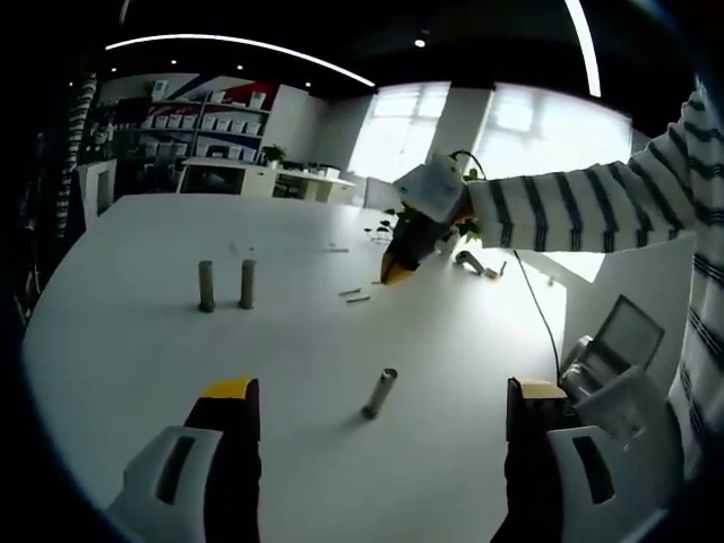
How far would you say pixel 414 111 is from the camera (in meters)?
3.013

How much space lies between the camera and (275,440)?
15.3 centimetres

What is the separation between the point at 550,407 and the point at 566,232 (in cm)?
24.0

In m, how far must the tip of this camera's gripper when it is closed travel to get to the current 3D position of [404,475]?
0.126

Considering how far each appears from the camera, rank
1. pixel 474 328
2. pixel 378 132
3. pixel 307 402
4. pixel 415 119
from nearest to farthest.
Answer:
1. pixel 307 402
2. pixel 474 328
3. pixel 415 119
4. pixel 378 132

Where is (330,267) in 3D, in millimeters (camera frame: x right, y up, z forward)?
(-99, 18, 497)

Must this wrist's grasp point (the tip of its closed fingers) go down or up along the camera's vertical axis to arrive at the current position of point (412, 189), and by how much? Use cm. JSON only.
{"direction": "up", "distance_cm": 15.6}

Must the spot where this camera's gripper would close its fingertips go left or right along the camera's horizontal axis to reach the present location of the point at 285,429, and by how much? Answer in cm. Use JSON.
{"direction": "left", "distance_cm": 8.5}

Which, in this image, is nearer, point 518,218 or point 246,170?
point 518,218

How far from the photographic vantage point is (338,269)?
1.642 feet

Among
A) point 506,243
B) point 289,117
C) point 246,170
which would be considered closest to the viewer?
point 506,243

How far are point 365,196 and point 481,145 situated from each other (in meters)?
1.718

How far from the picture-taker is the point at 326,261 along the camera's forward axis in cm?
51.7

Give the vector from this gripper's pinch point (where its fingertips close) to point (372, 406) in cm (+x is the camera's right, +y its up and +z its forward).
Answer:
(-0.9, -6.6, 8.9)

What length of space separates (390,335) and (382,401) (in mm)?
151

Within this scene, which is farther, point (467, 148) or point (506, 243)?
point (467, 148)

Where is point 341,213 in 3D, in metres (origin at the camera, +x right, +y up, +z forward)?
(-0.169, 0.288, 1.057)

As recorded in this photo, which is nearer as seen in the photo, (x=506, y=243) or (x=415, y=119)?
(x=506, y=243)

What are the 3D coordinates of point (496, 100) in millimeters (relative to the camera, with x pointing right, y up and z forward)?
(1422, 2123, 2027)

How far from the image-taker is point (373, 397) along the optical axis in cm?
20.0

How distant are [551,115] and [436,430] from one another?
9.678 feet

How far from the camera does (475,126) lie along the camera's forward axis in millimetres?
2231

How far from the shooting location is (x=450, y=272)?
74.6 centimetres

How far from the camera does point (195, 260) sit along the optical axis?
34.0cm

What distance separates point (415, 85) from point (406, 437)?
14.042 ft

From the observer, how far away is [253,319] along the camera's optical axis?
0.918ft

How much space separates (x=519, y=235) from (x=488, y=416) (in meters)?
0.233
